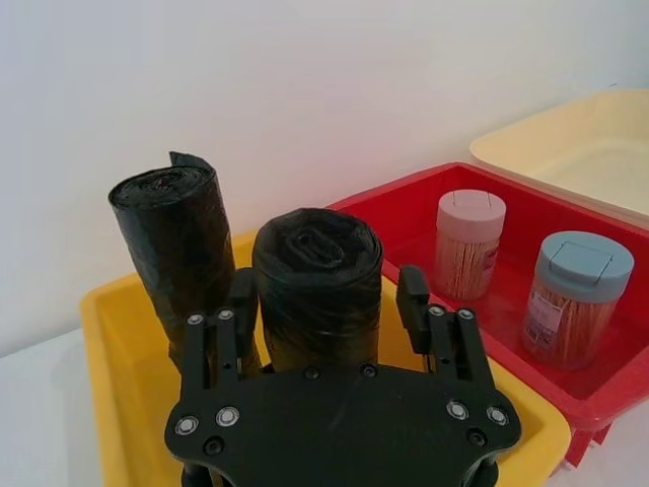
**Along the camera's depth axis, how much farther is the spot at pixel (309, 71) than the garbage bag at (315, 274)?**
about 21.6 centimetres

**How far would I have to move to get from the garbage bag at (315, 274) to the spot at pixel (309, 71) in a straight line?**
about 27.4 centimetres

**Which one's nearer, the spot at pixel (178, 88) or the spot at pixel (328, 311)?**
the spot at pixel (328, 311)

